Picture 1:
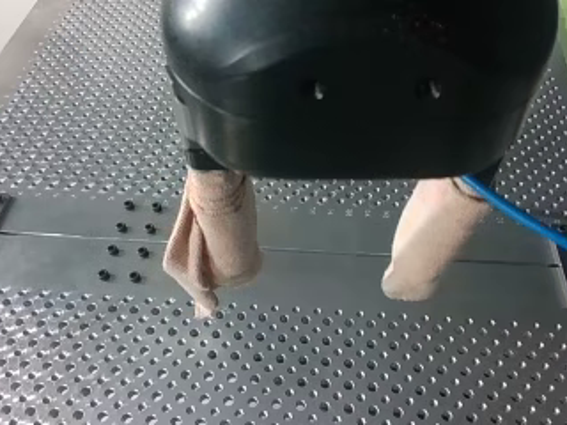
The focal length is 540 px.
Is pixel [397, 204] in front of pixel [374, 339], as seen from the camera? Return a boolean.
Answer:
False
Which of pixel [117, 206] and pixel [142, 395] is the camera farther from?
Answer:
Pixel [117, 206]
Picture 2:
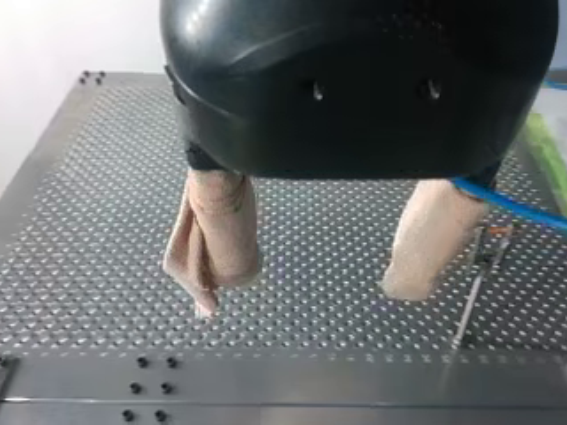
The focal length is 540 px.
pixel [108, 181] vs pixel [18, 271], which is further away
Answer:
Pixel [108, 181]
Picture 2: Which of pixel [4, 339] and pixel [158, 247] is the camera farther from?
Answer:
Pixel [158, 247]
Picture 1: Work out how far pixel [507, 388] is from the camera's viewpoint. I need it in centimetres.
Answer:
44.8 centimeters
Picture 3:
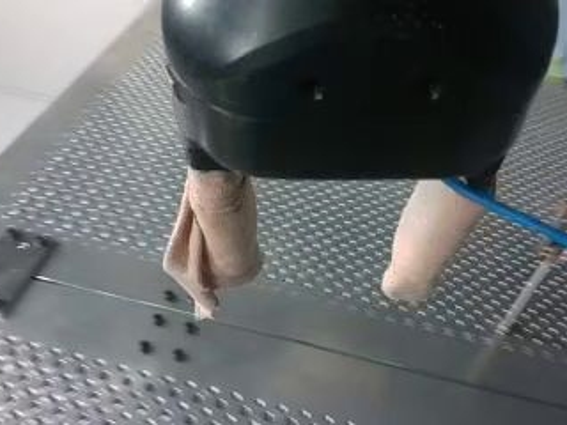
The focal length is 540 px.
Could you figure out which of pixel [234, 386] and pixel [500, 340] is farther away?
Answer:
Pixel [500, 340]
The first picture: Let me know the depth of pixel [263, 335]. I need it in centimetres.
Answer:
48.3 centimeters
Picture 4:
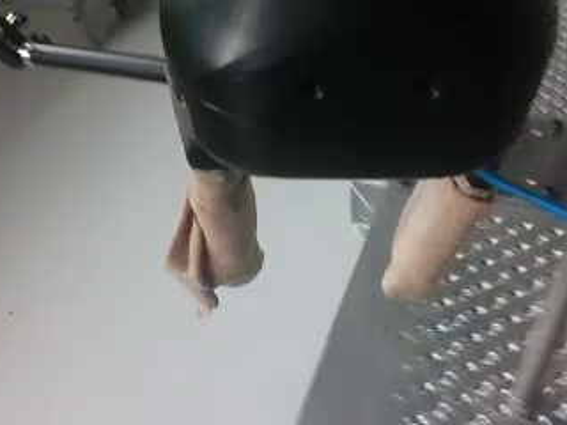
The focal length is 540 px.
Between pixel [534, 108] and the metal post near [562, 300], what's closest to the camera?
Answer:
The metal post near [562, 300]
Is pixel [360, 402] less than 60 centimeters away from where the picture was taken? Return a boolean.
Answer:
True
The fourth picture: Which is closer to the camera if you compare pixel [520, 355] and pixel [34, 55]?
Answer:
Pixel [520, 355]
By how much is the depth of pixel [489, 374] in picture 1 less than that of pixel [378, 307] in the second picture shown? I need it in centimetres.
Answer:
15.8 centimeters
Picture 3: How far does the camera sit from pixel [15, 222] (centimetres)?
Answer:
57.2 centimeters
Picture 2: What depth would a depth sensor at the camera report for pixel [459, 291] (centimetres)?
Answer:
63.2 centimeters
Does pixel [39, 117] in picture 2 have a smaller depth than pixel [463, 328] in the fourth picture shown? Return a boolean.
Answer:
False
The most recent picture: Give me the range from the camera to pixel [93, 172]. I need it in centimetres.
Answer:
131.6 centimeters
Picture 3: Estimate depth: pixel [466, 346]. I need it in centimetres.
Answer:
52.5 centimeters
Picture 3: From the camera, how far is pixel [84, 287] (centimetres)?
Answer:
52.1 centimeters
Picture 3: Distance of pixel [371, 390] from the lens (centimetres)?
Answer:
47.5 centimeters
